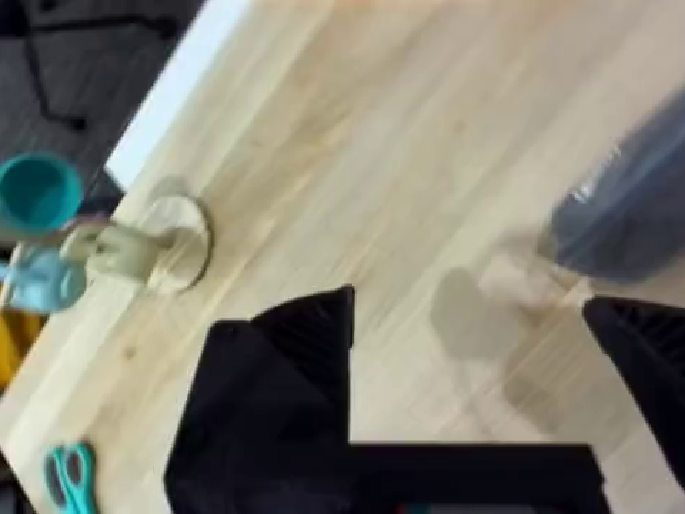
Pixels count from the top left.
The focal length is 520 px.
Where along the depth axis is pixel [572, 306], counting from the camera? A rough figure will do.
around 36 cm
Roughly how far is pixel [615, 290] from pixel [126, 112] in the actual scene? A rough figure will do.
around 180 cm
how much further is pixel [126, 112] than pixel [530, 166] from the cam
A rough figure will do.
around 143 cm
Can you tell how far pixel [615, 290] is from the camera? A rough figure will do.
around 35 cm
So how far is pixel [510, 303] from pixel [572, 306]? A rough figure will do.
around 4 cm
Find the distance between pixel [243, 212] and pixel [530, 166]. A rough figure will do.
around 26 cm
